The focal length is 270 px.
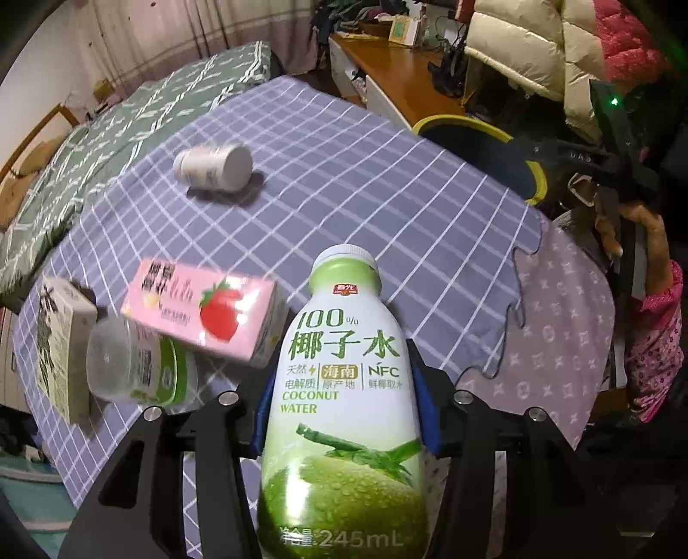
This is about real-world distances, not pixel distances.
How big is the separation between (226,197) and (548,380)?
1.069ft

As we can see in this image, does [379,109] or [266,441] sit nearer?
[266,441]

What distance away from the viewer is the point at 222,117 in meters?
0.290

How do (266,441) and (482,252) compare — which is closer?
(266,441)

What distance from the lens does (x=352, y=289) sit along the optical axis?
4.74 inches

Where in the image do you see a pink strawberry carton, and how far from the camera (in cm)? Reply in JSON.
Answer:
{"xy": [201, 310], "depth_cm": 14.0}

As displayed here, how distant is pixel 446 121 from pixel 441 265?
35.1 cm

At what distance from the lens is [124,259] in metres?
0.212

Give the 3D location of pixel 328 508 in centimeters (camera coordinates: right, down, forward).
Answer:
(-0.3, 5.4, 4.7)

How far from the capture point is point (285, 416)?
71 mm

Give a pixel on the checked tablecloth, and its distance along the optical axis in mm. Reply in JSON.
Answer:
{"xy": [366, 194], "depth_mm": 225}

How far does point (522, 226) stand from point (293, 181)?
0.224 meters

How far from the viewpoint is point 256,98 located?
0.307 metres

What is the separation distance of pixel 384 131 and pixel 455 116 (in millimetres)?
228

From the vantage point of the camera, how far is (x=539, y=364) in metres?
0.150

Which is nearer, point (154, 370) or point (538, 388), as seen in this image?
point (154, 370)

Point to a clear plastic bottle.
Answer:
(133, 364)

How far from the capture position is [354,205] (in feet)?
0.720

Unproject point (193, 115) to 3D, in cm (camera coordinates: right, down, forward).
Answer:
(-50.5, -57.3, 66.2)

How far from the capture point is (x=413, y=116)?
59.9cm
